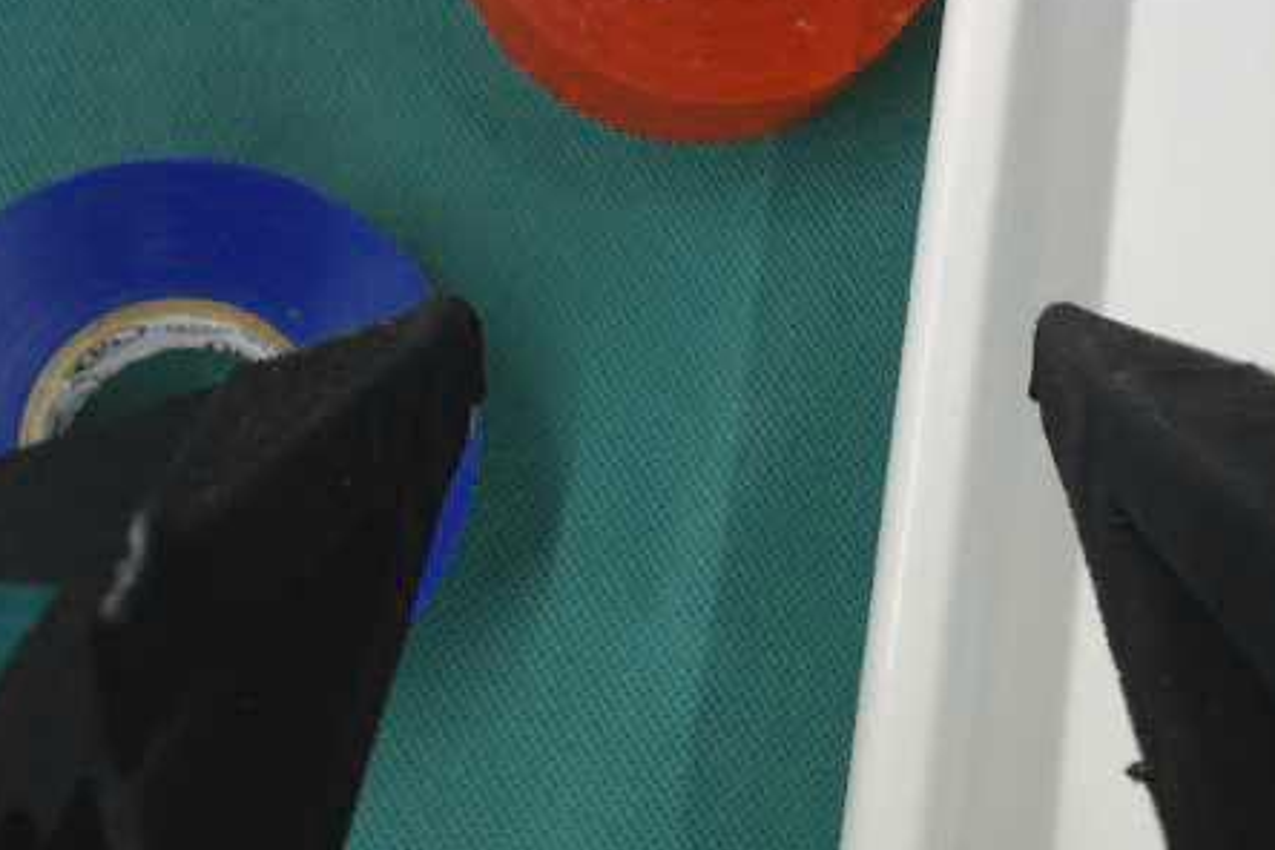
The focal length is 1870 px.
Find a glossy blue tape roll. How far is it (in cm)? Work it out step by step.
Location: (124, 262)
Endpoints: (86, 173), (149, 354)
Span in pixels = sqrt((149 - 86)**2 + (354 - 173)**2) = 192 px
Real span ~ 2.5 cm
Depth = focal length * real span / span in pixels = 1870 * 2.5 / 192 = 24.3 cm
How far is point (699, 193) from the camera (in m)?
0.280
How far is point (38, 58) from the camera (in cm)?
26.2
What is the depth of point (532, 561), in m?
0.260
